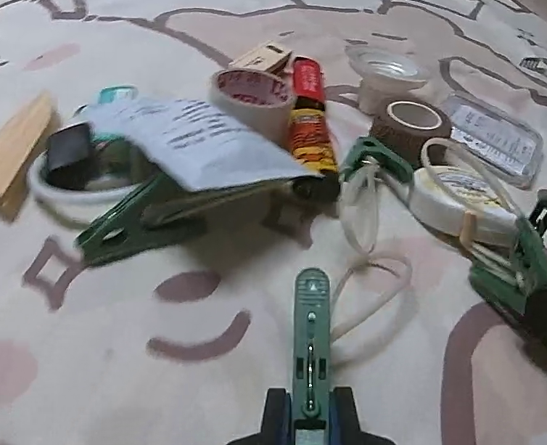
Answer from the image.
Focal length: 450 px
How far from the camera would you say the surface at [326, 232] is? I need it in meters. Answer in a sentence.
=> It's roughly 0.184 m from the lens.
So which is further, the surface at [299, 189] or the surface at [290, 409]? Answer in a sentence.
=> The surface at [299, 189], it's more distant.
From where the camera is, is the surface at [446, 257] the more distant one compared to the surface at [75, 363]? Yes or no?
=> yes
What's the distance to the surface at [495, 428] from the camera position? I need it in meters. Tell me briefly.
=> About 0.125 m.
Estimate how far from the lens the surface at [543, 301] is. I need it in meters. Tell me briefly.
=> 0.134 m, roughly.
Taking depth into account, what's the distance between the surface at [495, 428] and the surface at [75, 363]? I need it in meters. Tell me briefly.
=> ~0.144 m
